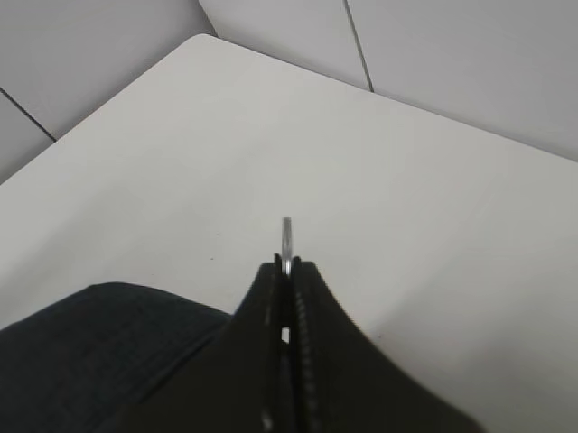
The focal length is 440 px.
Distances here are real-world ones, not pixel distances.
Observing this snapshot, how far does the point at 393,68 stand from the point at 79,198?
1.388 ft

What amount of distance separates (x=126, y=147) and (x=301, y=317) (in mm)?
581

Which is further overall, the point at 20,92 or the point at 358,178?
the point at 20,92

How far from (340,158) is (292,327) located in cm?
35.0

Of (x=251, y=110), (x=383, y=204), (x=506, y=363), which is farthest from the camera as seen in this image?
(x=251, y=110)

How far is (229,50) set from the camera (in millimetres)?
683

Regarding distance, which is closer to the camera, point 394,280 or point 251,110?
point 394,280

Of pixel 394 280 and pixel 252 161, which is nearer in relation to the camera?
pixel 394 280

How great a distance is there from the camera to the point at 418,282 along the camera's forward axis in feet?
1.086

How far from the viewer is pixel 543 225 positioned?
32.3cm

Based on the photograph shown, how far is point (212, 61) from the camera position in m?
0.683

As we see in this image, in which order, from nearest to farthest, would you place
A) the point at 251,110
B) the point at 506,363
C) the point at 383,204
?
the point at 506,363 → the point at 383,204 → the point at 251,110

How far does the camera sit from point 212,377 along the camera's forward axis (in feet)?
0.226

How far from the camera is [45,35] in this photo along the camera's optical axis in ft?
2.091

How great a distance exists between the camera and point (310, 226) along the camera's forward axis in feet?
1.330

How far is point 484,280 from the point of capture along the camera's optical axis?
314 millimetres

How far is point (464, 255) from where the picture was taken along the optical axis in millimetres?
331

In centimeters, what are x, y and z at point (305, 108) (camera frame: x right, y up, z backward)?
(1.7, 10.7, -51.7)

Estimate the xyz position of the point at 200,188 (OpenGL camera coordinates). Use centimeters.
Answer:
(-10.3, 1.2, -50.0)

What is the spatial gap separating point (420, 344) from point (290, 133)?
0.912 feet

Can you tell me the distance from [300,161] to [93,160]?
332 mm

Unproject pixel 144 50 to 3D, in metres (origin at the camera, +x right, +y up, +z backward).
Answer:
(-0.240, 0.245, -0.731)

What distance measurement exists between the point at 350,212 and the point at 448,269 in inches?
3.98
